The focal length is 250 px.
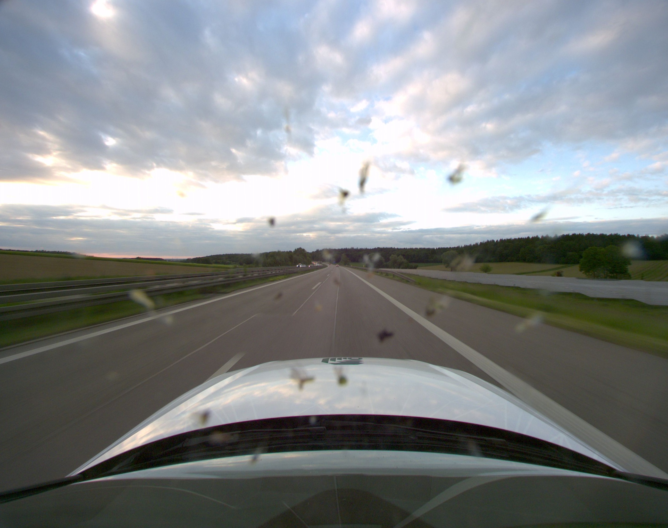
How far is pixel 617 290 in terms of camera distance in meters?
44.1

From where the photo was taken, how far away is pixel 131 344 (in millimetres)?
4947

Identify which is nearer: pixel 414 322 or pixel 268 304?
pixel 414 322

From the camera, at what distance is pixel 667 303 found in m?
39.4

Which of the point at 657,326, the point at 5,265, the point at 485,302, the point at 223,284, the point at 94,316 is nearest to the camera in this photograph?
the point at 657,326

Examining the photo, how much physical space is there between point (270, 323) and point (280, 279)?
20.9 m

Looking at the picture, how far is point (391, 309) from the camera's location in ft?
26.9

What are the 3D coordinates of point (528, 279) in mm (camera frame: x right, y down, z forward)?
(55167, 4947, 72431)

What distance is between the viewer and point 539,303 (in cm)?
910

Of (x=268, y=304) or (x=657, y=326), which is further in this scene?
(x=268, y=304)

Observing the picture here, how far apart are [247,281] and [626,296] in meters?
70.0

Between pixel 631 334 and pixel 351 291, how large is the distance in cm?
1025

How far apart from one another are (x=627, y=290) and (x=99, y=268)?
115 metres

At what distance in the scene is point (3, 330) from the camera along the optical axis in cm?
571

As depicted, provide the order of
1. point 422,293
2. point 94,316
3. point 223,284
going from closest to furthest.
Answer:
point 94,316
point 422,293
point 223,284

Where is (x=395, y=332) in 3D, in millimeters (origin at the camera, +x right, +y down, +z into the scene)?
(1244, 1511, 5458)

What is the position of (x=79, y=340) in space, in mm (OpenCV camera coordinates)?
(-5456, 1621, 5262)

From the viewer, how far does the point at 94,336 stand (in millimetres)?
5569

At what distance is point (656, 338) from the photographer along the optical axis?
469 centimetres

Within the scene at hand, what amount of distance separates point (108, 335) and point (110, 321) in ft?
6.65

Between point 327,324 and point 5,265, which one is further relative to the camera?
point 5,265

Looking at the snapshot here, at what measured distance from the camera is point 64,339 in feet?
17.6

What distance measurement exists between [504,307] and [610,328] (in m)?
2.77
